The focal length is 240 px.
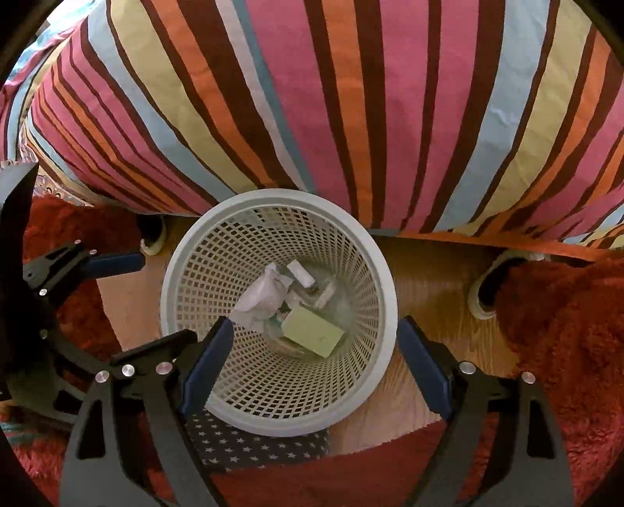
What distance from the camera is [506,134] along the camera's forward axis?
0.353 ft

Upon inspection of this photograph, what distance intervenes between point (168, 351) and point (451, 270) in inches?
16.86

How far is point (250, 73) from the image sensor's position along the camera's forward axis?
109 mm

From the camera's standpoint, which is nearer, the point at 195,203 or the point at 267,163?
the point at 267,163

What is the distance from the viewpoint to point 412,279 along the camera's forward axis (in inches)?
15.49

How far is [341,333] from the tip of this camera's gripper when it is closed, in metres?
0.217

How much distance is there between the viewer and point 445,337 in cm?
36.0

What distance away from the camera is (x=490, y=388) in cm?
5.5

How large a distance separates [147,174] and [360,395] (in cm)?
31.4

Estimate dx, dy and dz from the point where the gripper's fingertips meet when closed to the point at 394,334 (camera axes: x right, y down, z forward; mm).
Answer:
(62, 27, 54)

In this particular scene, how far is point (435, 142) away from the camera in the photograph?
138mm

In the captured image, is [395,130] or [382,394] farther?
[382,394]

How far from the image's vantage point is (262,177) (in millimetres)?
212

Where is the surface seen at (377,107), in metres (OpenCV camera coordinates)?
(0.037, -0.092, 0.123)

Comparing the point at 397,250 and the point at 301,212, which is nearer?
the point at 301,212

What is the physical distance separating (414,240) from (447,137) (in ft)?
0.968

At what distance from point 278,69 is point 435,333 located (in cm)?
41.8

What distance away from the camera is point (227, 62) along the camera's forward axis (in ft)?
0.329

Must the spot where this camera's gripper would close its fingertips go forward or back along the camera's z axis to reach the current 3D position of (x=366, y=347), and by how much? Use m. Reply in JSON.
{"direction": "forward", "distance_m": 0.095}

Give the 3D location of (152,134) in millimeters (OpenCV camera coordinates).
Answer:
(-145, -109, 154)

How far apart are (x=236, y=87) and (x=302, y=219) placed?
15.1 cm

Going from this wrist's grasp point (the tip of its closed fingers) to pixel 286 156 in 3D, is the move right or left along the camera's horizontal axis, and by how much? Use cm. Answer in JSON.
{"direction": "left", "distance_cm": 2.6}

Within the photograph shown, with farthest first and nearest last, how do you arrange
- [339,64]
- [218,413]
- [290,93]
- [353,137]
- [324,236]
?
[324,236] → [218,413] → [353,137] → [290,93] → [339,64]

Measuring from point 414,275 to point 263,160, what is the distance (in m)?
0.318

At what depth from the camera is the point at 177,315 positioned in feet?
0.774

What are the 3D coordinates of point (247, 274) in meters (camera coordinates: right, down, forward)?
(-0.103, 0.024, 0.347)

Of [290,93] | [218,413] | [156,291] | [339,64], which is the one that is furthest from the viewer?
[156,291]
